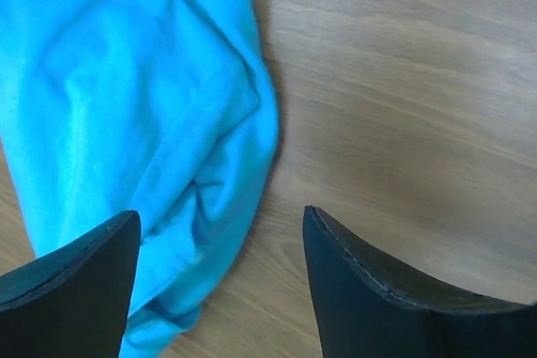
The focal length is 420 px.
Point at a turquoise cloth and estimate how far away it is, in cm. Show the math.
Location: (96, 22)
Endpoints: (2, 143), (277, 121)
Size in pixels = √((277 - 2)² + (143 - 121)²) = 276 px
Actual size ≈ 13.8 cm
Depth = focal length × actual size / size in pixels = 420 × 13.8 / 276 = 21.0 cm
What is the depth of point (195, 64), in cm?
20.7
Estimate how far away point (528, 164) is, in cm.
17.9
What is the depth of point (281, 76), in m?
0.218
